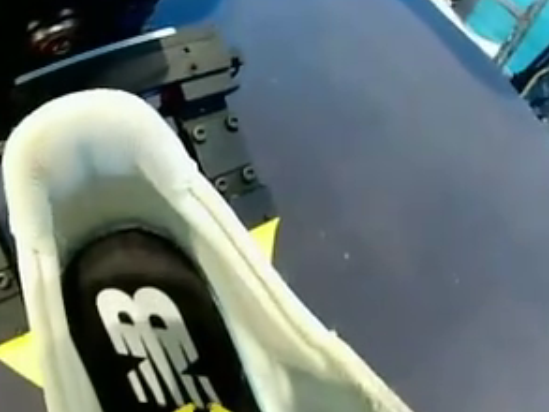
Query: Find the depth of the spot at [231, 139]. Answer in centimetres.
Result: 14.6 centimetres.
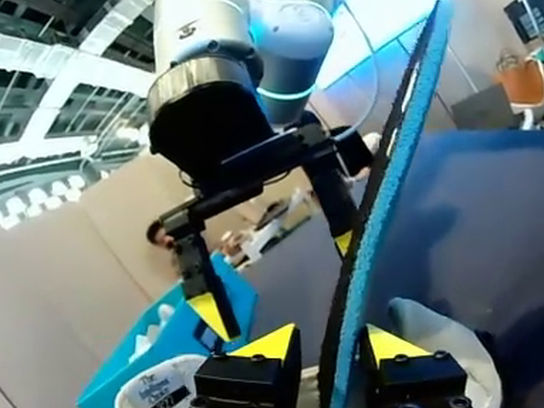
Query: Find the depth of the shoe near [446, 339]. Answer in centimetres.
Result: 10.8 centimetres.
